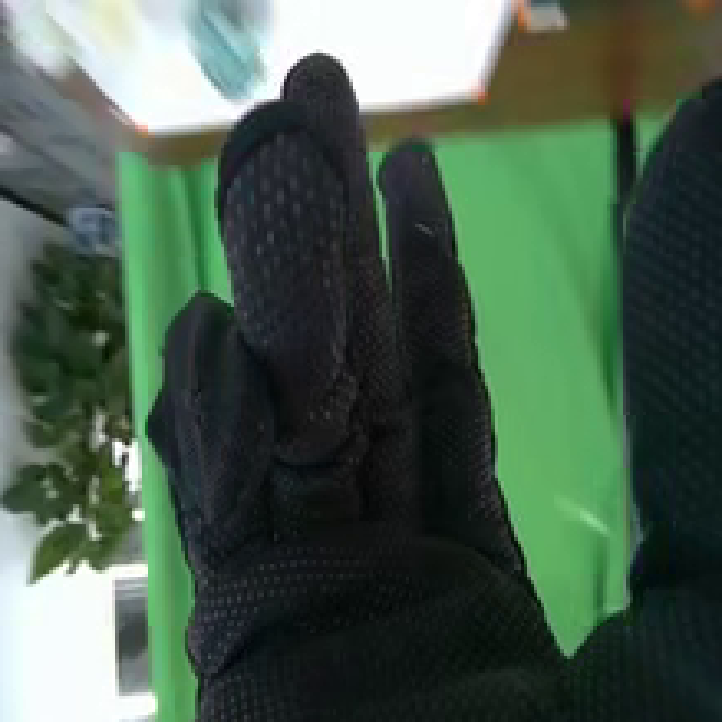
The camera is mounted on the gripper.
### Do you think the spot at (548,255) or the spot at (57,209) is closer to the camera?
the spot at (548,255)

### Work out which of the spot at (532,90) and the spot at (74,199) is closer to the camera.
the spot at (532,90)

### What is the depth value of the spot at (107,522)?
249 centimeters

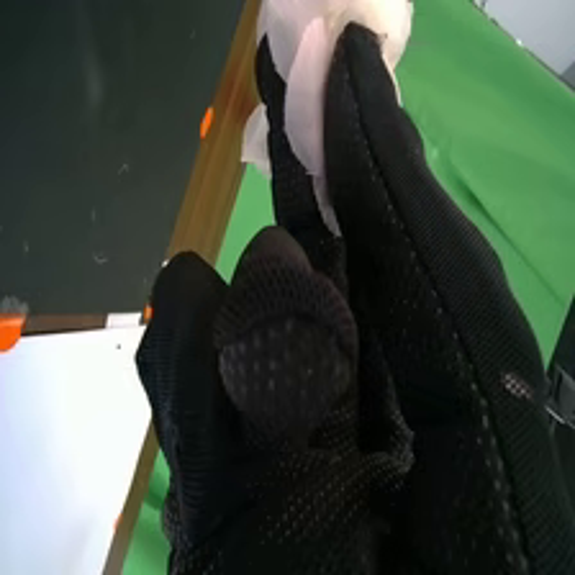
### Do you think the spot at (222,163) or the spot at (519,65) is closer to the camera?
the spot at (222,163)

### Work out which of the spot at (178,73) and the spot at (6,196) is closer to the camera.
the spot at (6,196)

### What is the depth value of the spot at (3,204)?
14 centimeters

